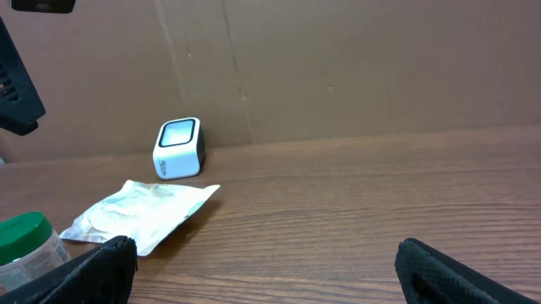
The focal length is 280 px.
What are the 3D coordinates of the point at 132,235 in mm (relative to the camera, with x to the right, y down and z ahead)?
(-191, 119, 384)

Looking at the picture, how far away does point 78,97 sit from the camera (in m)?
0.689

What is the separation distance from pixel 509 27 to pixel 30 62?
1032mm

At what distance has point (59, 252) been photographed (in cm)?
34.6

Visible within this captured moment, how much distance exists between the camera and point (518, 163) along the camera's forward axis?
0.436m

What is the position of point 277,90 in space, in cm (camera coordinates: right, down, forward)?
(2.1, -13.2, 60.2)

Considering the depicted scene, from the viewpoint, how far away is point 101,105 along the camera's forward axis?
0.688 metres

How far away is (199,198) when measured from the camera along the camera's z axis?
42.6 cm

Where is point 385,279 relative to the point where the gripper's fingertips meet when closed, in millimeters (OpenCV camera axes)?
(124, 101, 191)

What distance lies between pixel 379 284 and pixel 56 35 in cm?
80.5

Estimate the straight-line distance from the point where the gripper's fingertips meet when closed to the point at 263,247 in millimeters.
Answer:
274

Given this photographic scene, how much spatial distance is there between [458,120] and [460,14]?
8.08 inches

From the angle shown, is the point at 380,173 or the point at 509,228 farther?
the point at 380,173

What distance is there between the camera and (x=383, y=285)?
0.922 feet

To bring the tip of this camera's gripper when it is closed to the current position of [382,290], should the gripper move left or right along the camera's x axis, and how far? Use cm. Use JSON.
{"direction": "right", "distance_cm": 11.6}

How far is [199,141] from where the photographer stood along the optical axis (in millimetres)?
581

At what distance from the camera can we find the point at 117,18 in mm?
588

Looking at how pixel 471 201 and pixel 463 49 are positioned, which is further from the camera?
pixel 463 49

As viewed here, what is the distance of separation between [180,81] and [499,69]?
2.139ft

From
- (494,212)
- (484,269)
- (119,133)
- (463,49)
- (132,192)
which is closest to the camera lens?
(484,269)

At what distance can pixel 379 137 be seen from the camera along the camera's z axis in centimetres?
59.5

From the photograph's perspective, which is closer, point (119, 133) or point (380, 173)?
point (380, 173)

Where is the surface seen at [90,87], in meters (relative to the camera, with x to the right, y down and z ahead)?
(-0.437, -0.157, 0.670)

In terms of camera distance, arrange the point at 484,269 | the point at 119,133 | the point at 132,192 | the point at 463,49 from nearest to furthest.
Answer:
the point at 484,269
the point at 132,192
the point at 463,49
the point at 119,133

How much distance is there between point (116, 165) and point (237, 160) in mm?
322

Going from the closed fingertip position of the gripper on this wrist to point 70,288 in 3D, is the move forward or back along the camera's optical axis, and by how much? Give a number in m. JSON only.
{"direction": "back", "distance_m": 0.030}

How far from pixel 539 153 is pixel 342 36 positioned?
38.9 cm
